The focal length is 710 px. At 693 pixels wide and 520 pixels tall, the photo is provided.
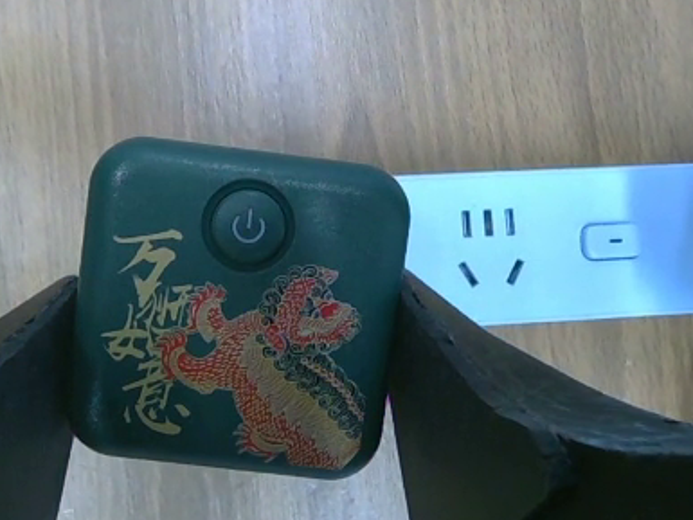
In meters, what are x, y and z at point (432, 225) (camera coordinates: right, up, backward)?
(0.024, 0.010, -0.210)

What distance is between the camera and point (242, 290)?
0.407ft

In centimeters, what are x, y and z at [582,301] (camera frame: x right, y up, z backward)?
(6.8, -1.2, -21.8)

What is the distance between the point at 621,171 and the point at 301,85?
0.333 ft

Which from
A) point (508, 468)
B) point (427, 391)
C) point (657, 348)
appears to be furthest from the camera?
point (657, 348)

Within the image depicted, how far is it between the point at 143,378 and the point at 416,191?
11.1 cm

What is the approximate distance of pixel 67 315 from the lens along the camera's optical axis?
12.5cm

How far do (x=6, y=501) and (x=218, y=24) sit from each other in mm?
168

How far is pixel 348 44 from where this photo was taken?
23.2 centimetres

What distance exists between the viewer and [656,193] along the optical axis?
0.730 ft

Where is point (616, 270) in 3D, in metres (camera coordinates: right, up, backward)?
(0.078, -0.003, -0.220)

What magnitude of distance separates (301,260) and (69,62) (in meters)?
0.14

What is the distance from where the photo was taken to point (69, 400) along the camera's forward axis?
0.13 m

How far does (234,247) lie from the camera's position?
0.403 feet

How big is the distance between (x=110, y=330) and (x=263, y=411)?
30 millimetres

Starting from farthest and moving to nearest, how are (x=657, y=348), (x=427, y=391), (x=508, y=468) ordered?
1. (x=657, y=348)
2. (x=427, y=391)
3. (x=508, y=468)

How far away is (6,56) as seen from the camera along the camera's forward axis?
21.2 centimetres

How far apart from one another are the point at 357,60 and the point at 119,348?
0.474 ft

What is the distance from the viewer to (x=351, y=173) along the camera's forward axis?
127 mm

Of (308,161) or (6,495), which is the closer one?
(6,495)

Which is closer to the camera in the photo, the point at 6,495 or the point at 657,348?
the point at 6,495

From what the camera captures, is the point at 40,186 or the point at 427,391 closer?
the point at 427,391

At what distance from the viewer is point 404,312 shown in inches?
5.03
